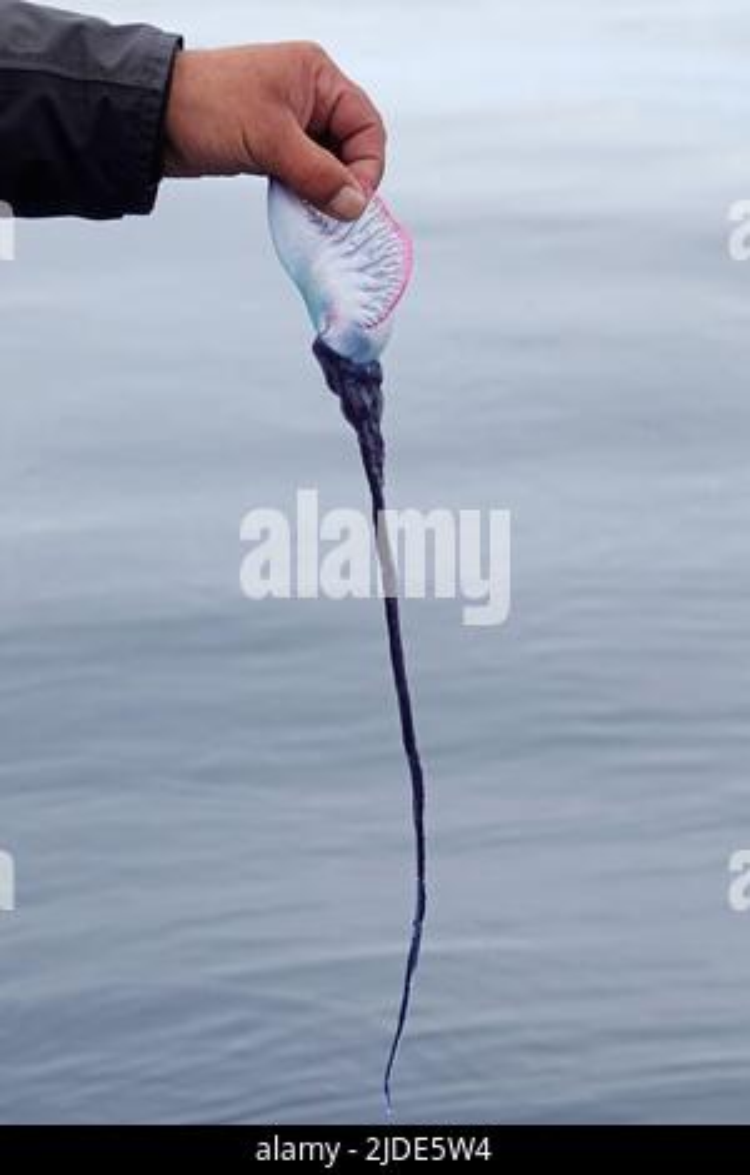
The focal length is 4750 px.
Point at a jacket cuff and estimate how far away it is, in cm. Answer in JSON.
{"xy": [148, 123], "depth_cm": 252.0}
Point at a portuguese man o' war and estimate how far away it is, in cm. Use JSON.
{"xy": [351, 368], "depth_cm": 264.1}
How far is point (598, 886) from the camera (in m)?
3.251
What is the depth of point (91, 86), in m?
2.513
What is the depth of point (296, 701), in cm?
335.4
